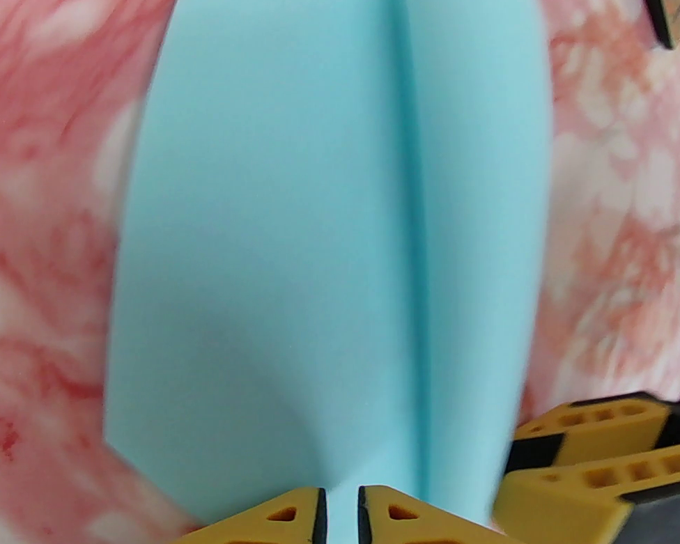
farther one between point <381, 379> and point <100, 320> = point <381, 379>
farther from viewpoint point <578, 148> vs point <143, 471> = point <578, 148>
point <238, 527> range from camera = 2.8 inches
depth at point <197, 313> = 3.0 inches
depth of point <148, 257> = 2.8 inches
